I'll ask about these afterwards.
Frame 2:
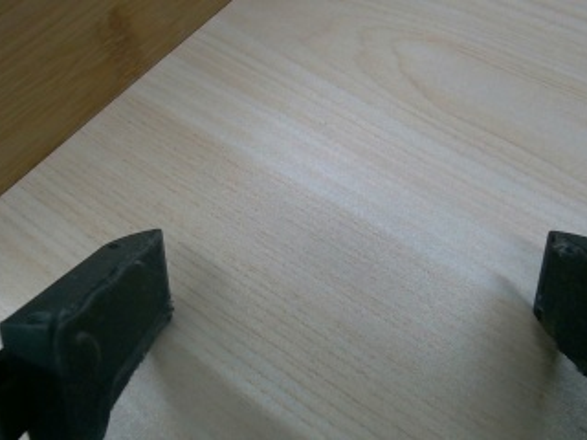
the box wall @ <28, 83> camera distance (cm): 10.8
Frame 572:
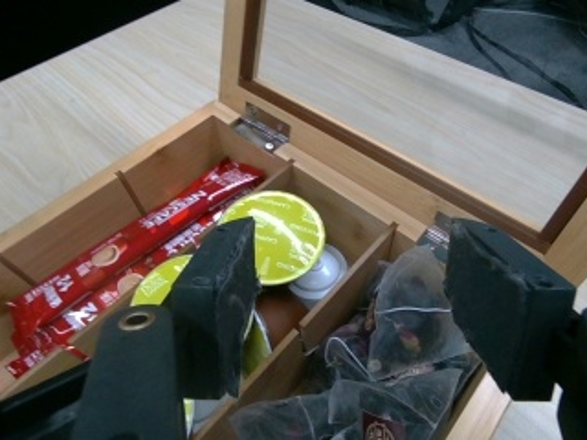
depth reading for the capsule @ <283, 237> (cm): 19.5
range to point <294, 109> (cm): 22.8
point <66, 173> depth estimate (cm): 34.1
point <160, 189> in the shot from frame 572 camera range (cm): 25.6
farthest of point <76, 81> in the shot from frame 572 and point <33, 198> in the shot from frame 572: point <76, 81> in the shot from frame 572
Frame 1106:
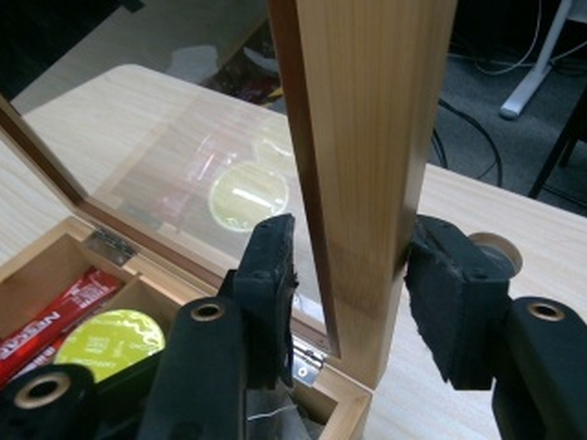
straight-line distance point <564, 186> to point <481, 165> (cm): 26.1
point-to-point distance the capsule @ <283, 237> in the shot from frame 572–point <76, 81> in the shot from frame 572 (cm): 34.8
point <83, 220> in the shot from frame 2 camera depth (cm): 11.3
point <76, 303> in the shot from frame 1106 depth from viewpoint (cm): 25.2
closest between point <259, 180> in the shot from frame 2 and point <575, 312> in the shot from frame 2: point <575, 312> in the shot from frame 2
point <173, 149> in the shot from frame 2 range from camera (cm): 12.3
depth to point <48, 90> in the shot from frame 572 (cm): 41.4
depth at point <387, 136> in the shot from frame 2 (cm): 12.1
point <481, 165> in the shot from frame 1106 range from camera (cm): 132.0
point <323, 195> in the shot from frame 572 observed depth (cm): 21.9
